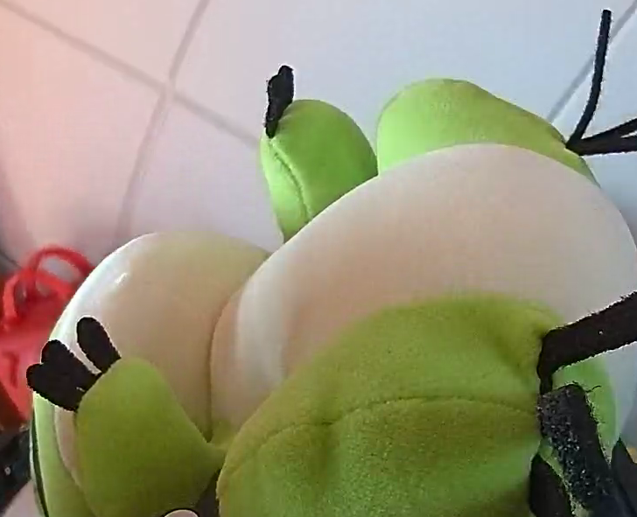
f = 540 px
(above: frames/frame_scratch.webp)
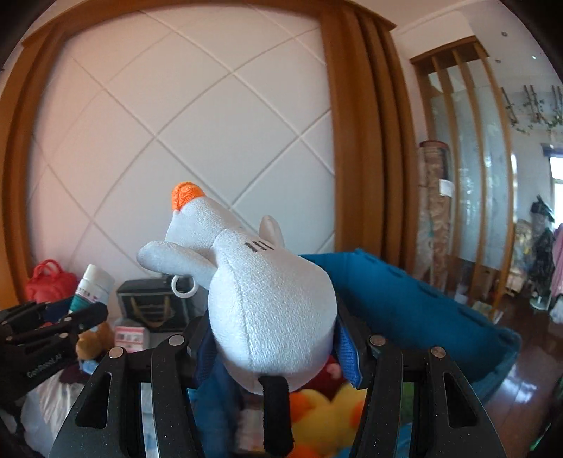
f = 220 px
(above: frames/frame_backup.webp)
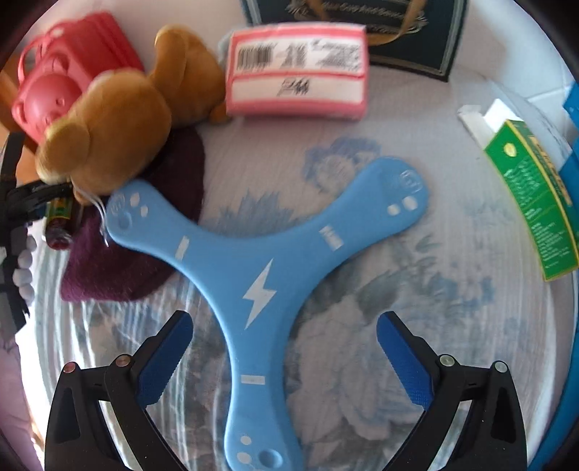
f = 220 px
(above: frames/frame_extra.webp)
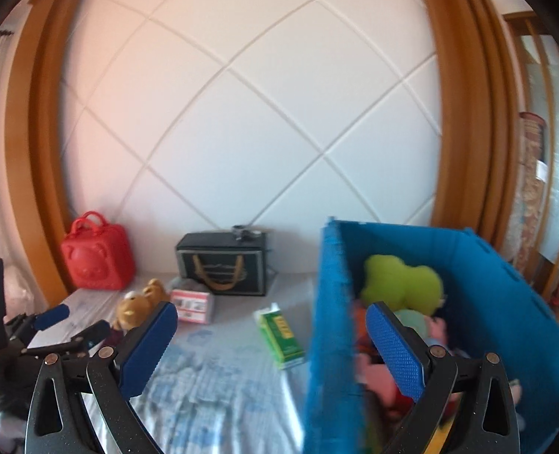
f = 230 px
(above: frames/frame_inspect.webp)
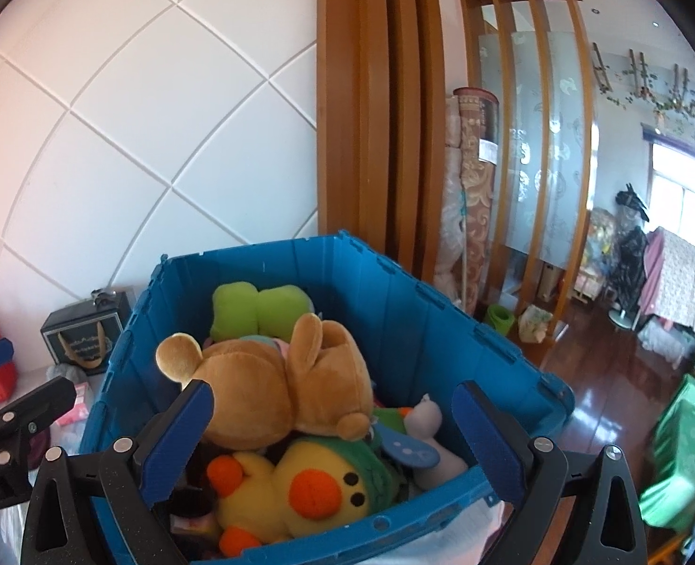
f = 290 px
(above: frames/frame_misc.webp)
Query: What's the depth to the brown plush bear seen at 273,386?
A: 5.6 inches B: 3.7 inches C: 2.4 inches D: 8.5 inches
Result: D
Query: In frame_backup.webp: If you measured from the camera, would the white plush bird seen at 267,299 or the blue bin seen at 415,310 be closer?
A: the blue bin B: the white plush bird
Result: B
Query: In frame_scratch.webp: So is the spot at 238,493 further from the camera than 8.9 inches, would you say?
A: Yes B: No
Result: B
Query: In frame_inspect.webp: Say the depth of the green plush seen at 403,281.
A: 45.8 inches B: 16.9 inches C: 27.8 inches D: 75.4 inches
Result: B
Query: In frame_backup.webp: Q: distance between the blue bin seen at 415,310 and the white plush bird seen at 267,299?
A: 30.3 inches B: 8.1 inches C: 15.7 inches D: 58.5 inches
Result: C
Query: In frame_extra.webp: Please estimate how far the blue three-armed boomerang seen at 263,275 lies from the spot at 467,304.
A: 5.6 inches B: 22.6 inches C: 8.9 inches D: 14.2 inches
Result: A
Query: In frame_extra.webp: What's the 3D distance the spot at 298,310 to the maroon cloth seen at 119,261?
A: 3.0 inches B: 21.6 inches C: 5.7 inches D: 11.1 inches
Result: C
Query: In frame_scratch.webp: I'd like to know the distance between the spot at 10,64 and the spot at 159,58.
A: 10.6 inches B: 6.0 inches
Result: A
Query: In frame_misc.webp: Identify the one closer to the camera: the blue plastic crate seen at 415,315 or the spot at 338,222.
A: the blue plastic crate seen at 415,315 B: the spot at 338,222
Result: A
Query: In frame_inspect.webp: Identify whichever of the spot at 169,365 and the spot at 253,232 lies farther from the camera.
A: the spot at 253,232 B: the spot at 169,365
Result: A
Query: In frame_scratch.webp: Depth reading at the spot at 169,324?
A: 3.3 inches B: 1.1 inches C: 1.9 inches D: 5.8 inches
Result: D
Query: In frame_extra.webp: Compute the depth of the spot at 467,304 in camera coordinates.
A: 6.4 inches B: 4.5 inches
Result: B
